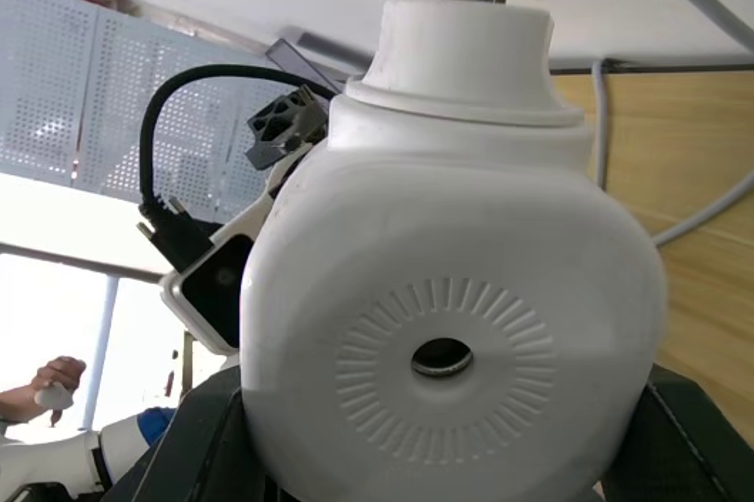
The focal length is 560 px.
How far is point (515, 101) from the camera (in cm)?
7.1
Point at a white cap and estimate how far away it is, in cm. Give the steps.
Position in the image: (453, 59)
Edge pixels: (462, 118), (473, 2)
Span in pixels = sqrt((473 - 462)^2 + (118 - 2)^2) = 117 px
Real span: about 1.4 cm
Depth = focal length * real span / span in pixels = 560 * 1.4 / 117 = 6.7 cm
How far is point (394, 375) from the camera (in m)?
0.077
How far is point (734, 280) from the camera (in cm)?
32.8
